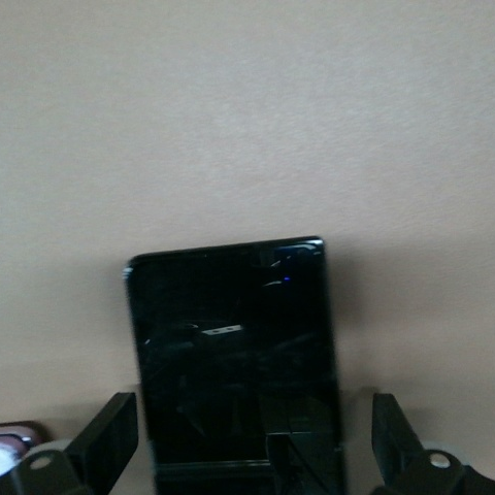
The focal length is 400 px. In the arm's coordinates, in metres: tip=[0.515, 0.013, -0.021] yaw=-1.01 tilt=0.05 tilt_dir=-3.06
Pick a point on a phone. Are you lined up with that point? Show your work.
Phone: at (232, 329)
Spot straight below the gripper: (255, 403)
Error right in the image: about -0.004 m
Error up in the image: about 0.041 m
Image right, in the arm's axes = (cos(yaw), sin(yaw)) = (cos(-1.01), sin(-1.01)) = (0.532, -0.847)
Image up, in the arm's axes = (-sin(yaw), cos(yaw)) = (0.847, 0.532)
Move = error right * image right + error up * image up = -0.004 * (0.532, -0.847) + 0.041 * (0.847, 0.532) = (0.033, 0.025) m
Goal = tip + move = (0.515, 0.013) + (0.033, 0.025) = (0.548, 0.038) m
Length of the move = sqrt(0.033^2 + 0.025^2) = 0.041 m
Lined up (within 0.02 m)? 0.041 >= 0.02, so no
